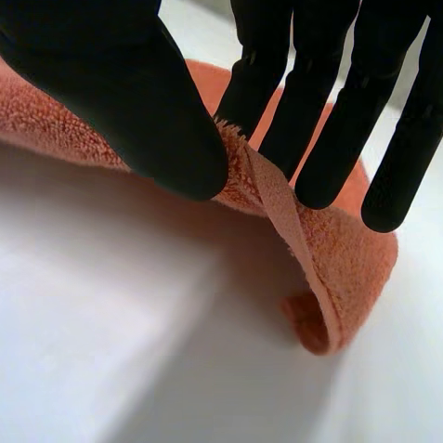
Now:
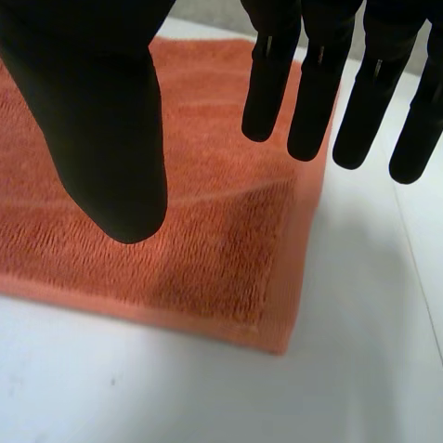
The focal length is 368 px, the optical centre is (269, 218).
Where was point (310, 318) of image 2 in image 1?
[363, 407]
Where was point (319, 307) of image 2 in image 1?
[371, 400]
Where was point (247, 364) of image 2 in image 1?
[310, 429]
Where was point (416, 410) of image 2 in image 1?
out of view
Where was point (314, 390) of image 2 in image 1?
out of view
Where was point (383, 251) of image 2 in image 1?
[434, 364]
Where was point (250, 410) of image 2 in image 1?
out of view
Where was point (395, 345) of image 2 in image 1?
out of view
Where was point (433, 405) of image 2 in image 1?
out of view
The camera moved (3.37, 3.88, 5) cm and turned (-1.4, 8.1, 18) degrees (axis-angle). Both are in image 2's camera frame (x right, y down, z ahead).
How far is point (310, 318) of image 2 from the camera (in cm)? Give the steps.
Match in image 1: (363, 407)
Lens distortion: small
Without the rotation = (363, 407) rotated by (1.4, -8.1, -18) degrees = (359, 361)
Disparity in x = 359 - 310 = 49 px
Pixels from centre = 359 - 269 = 90 px
Depth = (focal length * move right - pixels from centre * move ahead) / disparity = (368 * 3.37 - 90 * 5) / 49 = (1240.16 - 450) / 49 = 790.16 / 49 = 16.1 cm
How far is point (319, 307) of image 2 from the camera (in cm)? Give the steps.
Match in image 1: (371, 400)
Lens distortion: small
Without the rotation = (371, 400) rotated by (1.4, -8.1, -18) degrees = (364, 352)
Disparity in x = 364 - 319 = 45 px
Pixels from centre = 364 - 269 = 95 px
Depth = (focal length * move right - pixels from centre * move ahead) / disparity = (368 * 3.37 - 95 * 5) / 45 = (1240.16 - 475) / 45 = 765.16 / 45 = 17.0 cm
